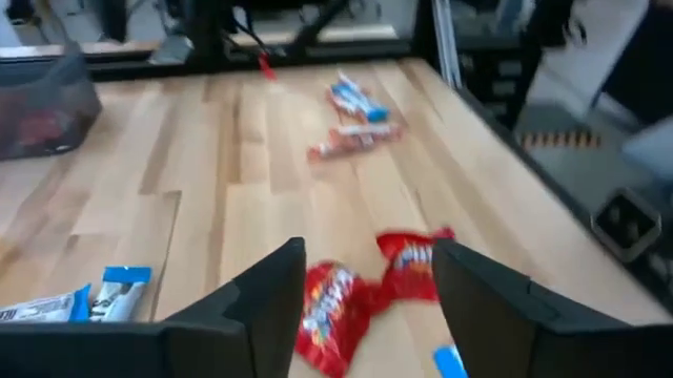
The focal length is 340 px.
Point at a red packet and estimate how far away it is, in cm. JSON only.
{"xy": [407, 284], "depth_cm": 25.2}
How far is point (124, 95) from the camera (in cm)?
48.6
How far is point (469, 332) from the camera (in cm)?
8.1
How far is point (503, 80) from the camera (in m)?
0.637
